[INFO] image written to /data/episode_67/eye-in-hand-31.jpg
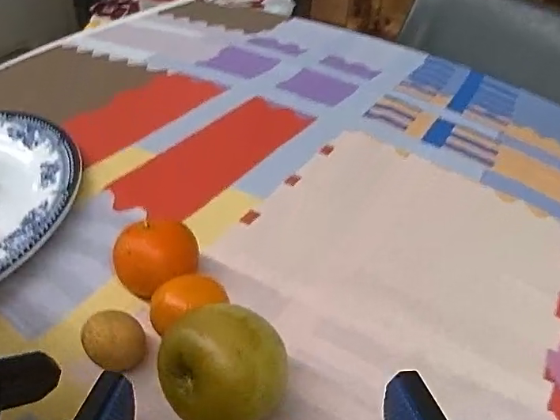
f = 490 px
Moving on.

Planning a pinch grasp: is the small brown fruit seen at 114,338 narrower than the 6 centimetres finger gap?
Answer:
yes
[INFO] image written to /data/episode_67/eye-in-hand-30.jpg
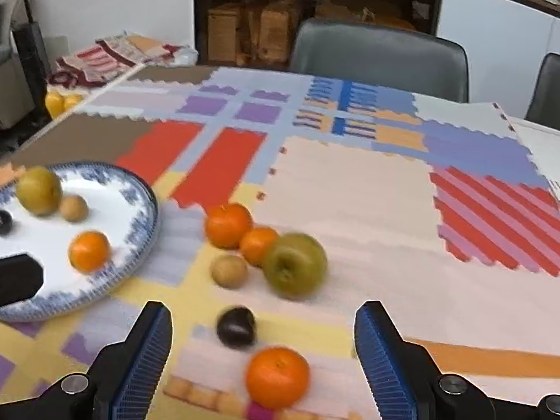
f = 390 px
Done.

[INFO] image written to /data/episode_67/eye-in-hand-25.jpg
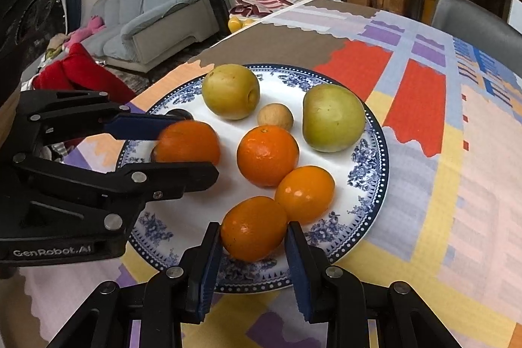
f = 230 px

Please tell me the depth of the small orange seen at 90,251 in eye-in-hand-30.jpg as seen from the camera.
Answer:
Estimated at 28.6 centimetres.
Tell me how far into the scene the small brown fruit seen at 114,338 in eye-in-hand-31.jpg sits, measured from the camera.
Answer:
The depth is 18.9 centimetres.
